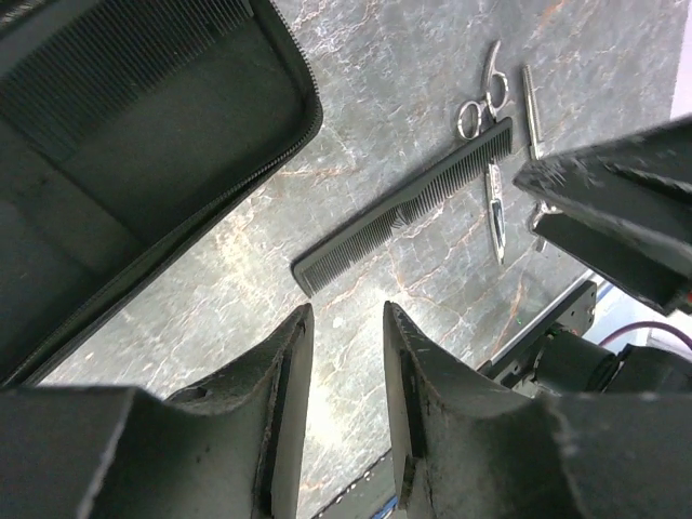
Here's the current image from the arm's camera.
**Along the approach vector, what's the offset from the TCP to the black comb located at x=359, y=237? (in cm)**
9.3

**How far to the left or right of where the gripper is pointing is the black comb located at x=359, y=237? (in cm)**
right by 0.6

